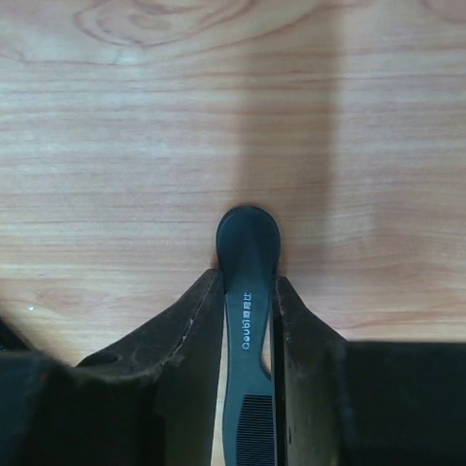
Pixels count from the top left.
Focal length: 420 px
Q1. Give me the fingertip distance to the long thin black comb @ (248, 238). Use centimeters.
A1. 1.9

